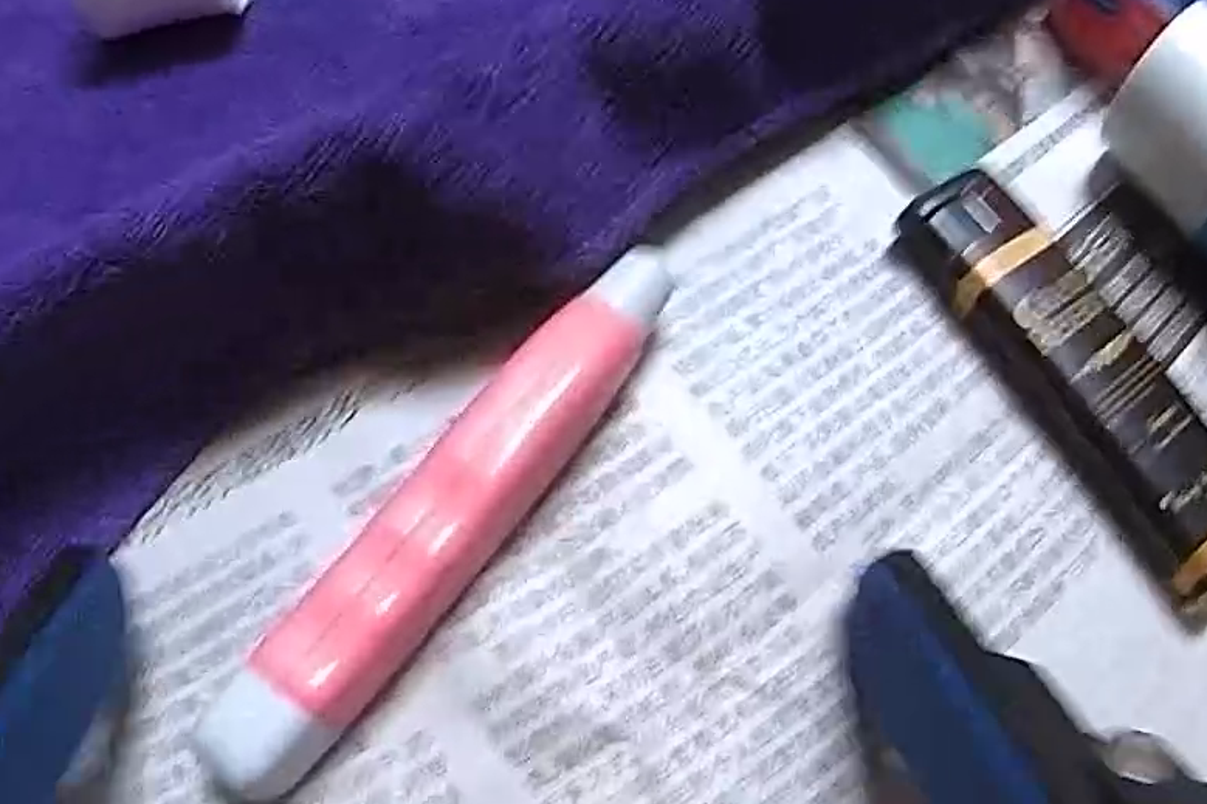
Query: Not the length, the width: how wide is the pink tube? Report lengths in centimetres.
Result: roughly 1.4 cm
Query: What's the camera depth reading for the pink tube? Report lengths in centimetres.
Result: roughly 10.1 cm
